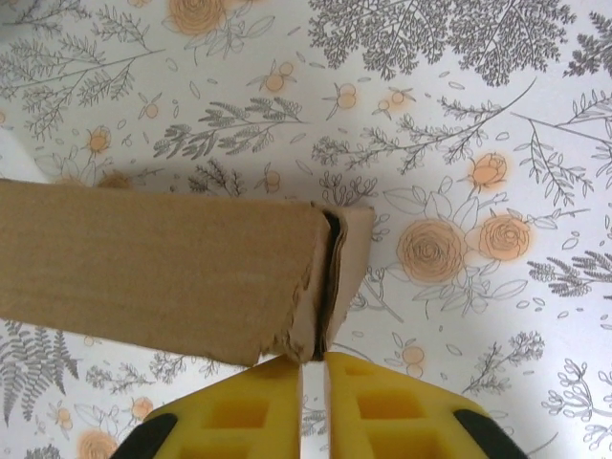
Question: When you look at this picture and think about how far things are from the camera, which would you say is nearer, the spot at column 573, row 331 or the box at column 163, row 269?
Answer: The box at column 163, row 269

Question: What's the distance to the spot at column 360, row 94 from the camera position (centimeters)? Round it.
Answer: 23 cm

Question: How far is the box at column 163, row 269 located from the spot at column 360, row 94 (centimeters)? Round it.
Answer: 17 cm

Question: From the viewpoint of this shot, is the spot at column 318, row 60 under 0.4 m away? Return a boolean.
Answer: True

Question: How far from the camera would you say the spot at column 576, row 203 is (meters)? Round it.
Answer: 0.20 m

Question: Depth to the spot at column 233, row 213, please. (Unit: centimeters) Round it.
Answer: 10 cm

